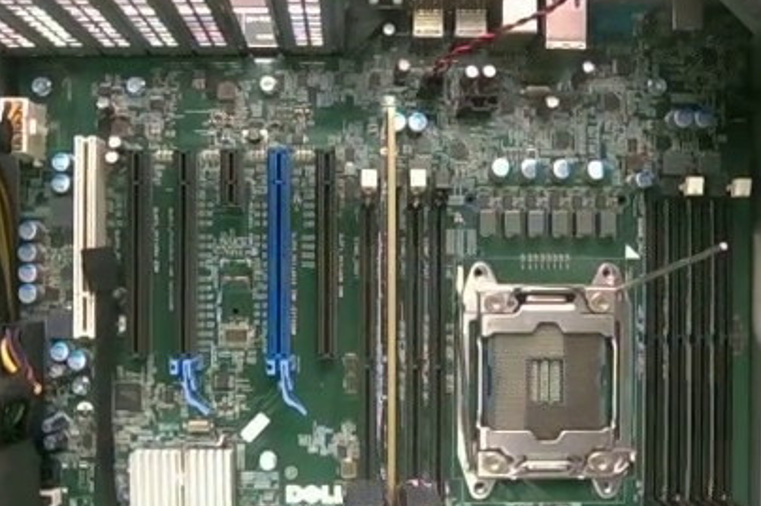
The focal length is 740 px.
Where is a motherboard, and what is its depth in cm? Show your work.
Location: (528, 382)
Endpoints: (41, 319), (749, 302)
Span in pixels = √((749 - 41)² + (319 - 302)²) = 708 px
Physical span ≈ 31.0 cm
Depth = focal length × physical span / span in pixels = 740 × 31.0 / 708 = 32.4 cm
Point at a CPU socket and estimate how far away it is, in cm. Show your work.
Location: (545, 348)
Endpoints: (543, 287), (545, 479)
Span in pixels = √((545 - 543)² + (479 - 287)²) = 192 px
Physical span ≈ 8.3 cm
Depth = focal length × physical span / span in pixels = 740 × 8.3 / 192 = 32.0 cm
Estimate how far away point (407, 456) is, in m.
0.323
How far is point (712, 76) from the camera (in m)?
0.326
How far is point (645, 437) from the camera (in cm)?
32.4
